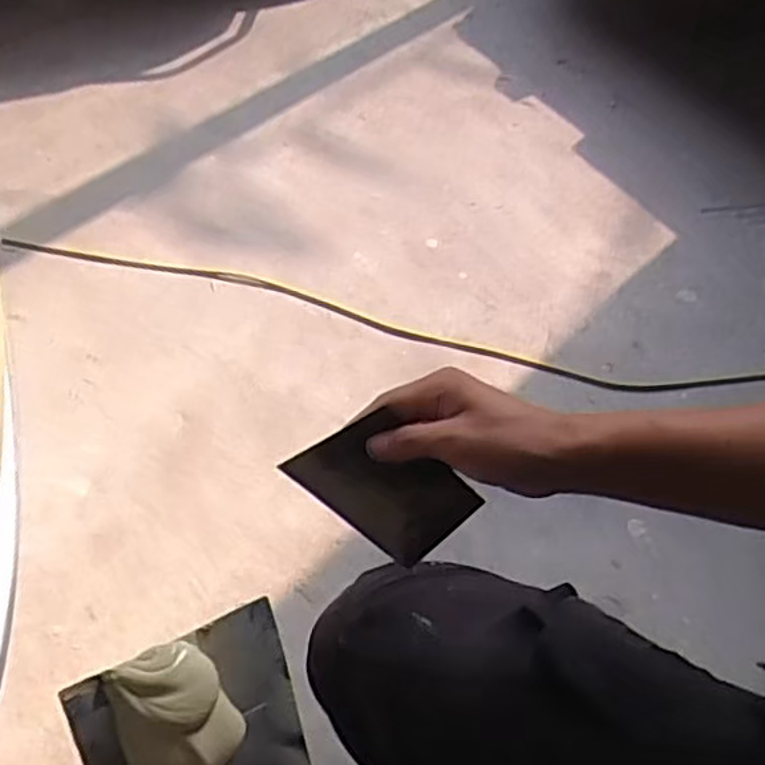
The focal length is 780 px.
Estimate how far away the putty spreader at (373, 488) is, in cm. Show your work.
Edge pixels: (325, 437), (438, 545)
Actual size ~ 10.4 cm
Apparent size = sqrt((438 - 325)**2 + (545 - 437)**2) = 156 px
Distance from the camera = focal length * actual size / apparent size = 780 * 10.4 / 156 = 52.0 cm
